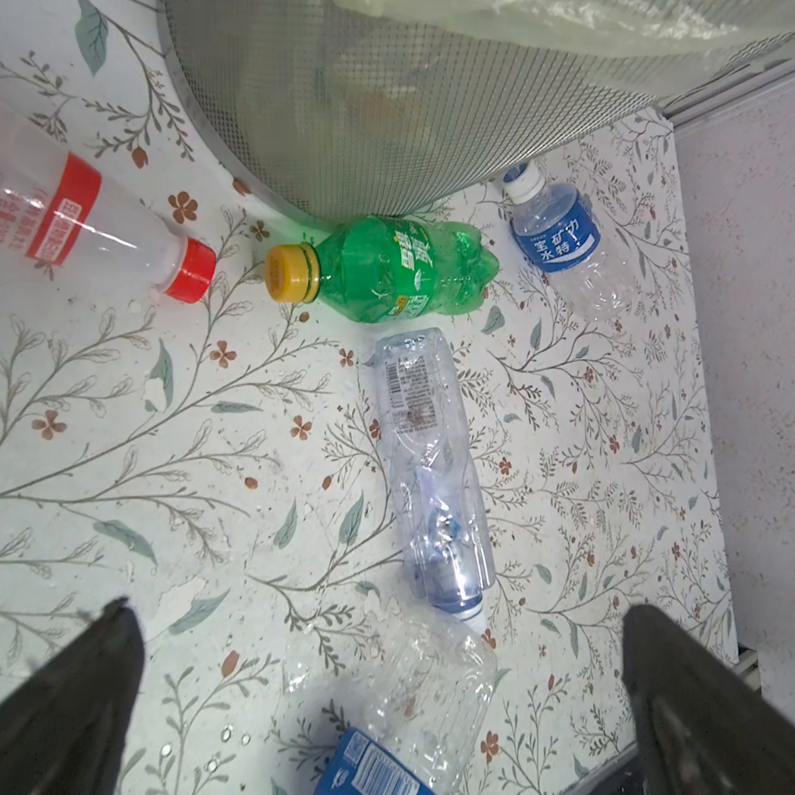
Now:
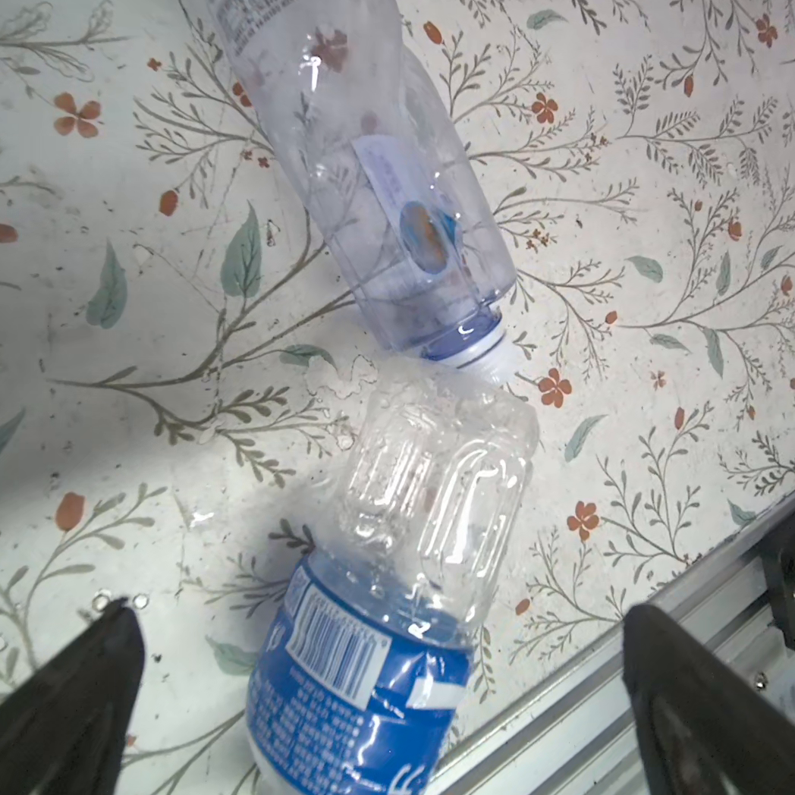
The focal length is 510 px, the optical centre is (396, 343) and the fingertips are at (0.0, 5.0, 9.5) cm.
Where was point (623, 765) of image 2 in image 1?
out of view
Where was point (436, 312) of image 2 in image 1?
[438, 578]
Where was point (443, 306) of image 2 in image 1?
[443, 576]
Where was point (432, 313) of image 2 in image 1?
[436, 578]
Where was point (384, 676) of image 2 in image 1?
out of view
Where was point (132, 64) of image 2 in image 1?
[330, 406]
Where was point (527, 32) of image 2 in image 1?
[503, 423]
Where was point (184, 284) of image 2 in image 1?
[322, 531]
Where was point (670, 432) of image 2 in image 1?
[545, 692]
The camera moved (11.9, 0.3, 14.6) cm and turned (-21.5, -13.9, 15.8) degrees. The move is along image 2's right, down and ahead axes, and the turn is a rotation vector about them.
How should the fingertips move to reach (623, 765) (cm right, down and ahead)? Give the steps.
Same point in image 1: out of view, so can't triangulate
Depth by eye ~ 25.7 cm
Right of the camera ~ 11.5 cm
Down from the camera ~ 20.0 cm
From the fingertips = (right, down, depth) - fingertips = (11.5, 20.0, 25.7) - (0.0, 5.0, 9.5) = (11.5, 15.0, 16.2) cm
Between the fingers? no
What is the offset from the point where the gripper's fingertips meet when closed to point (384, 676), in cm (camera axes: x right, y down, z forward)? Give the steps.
Same point in image 1: out of view, so can't triangulate
Depth by eye ~ 14.4 cm
Right of the camera ~ -0.3 cm
Down from the camera ~ 8.8 cm
From the fingertips = (right, down, depth) - fingertips = (-0.3, 8.8, 14.4) - (0.0, 5.0, 9.5) = (-0.3, 3.8, 4.9) cm
Between the fingers? no
